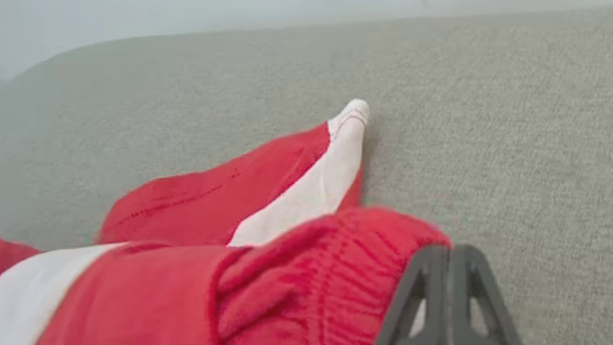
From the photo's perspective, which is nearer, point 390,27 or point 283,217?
point 283,217

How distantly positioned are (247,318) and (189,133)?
0.857 ft

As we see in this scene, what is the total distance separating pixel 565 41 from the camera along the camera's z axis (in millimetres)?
298

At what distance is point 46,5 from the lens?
93.9 cm

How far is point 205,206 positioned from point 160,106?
149mm

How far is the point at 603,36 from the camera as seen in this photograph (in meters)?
0.288

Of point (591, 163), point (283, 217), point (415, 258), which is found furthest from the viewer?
point (283, 217)

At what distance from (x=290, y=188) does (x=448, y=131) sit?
78mm

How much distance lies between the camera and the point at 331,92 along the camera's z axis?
0.346 metres

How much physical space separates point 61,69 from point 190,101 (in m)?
0.251

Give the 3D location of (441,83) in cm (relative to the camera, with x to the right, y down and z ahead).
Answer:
(7.1, -4.9, 30.7)

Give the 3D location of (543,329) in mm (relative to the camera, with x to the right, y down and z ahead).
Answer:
(75, 51, 173)

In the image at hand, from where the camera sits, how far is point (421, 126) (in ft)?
0.926

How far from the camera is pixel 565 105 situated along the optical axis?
0.248 meters

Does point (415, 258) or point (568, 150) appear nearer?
point (415, 258)

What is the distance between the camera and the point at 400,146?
277 mm

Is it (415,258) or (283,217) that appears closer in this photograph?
(415,258)

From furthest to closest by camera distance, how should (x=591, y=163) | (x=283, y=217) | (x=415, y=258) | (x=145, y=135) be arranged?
(x=145, y=135), (x=283, y=217), (x=591, y=163), (x=415, y=258)

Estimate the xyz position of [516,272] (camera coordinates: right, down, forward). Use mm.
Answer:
(73, 36, 192)

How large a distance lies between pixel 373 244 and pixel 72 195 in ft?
0.999

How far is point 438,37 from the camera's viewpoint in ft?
1.172

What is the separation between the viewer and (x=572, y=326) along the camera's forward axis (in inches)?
6.61

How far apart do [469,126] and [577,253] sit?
0.097 metres
